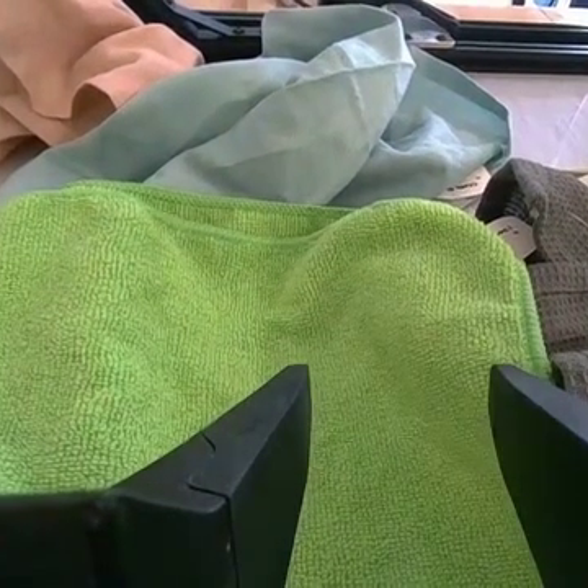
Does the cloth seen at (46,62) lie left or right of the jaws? Left, judging by the image.
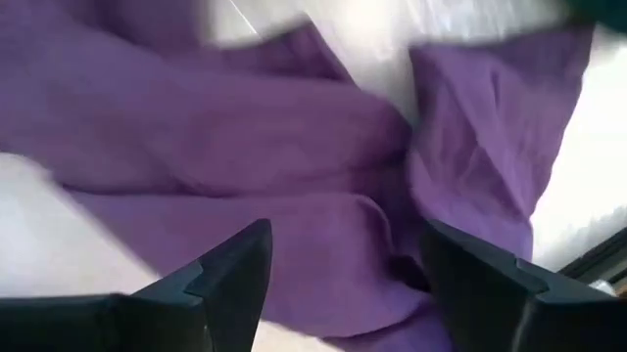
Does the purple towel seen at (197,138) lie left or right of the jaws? Left, judging by the image.
